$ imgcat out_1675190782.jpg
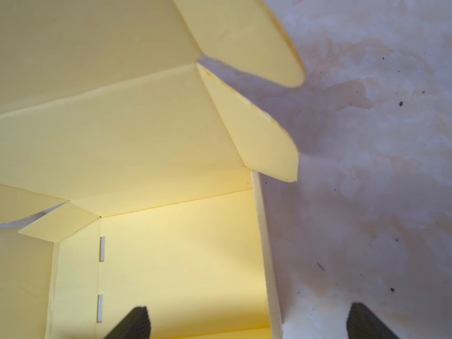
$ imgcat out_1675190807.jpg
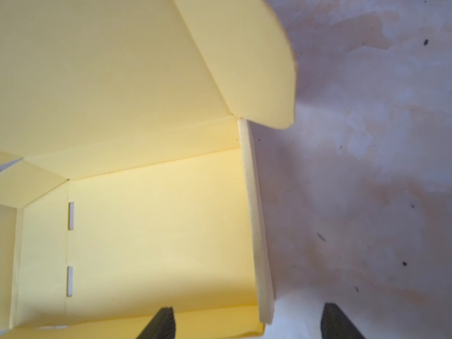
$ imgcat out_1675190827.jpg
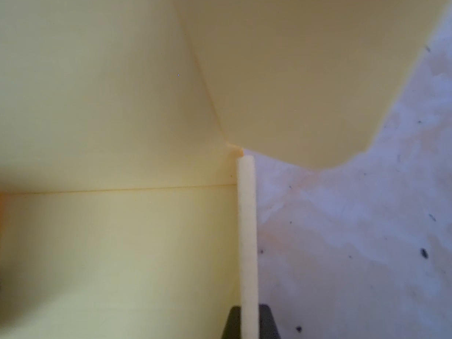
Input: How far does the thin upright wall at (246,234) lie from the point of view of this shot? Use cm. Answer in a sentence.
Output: That's 7cm.
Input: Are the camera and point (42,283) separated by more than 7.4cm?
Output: Yes
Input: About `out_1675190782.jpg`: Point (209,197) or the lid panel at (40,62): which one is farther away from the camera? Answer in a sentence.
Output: I'd go with point (209,197).
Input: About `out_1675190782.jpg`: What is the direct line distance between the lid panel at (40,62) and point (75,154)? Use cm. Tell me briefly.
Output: Straight line: 6cm.
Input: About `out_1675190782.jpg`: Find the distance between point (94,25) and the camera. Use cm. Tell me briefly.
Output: Close to 7cm.
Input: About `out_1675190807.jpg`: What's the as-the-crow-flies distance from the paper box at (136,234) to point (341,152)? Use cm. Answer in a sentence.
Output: My estimate is 15cm.
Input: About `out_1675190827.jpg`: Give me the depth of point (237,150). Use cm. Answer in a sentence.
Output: Point (237,150) sits about 9cm away.
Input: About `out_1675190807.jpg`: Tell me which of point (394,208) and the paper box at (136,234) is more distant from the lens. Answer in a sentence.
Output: The paper box at (136,234) is more distant.
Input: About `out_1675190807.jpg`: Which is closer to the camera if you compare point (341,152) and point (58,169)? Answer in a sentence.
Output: Point (341,152) is closest.
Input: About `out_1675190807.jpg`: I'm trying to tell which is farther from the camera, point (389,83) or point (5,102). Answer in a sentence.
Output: I'd go with point (389,83).
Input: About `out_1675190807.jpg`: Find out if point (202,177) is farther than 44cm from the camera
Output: No
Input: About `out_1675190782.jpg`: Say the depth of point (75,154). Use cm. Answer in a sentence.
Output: It's roughly 13cm from the lens.
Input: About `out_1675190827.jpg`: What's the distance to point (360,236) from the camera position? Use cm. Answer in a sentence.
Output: The depth is 10cm.
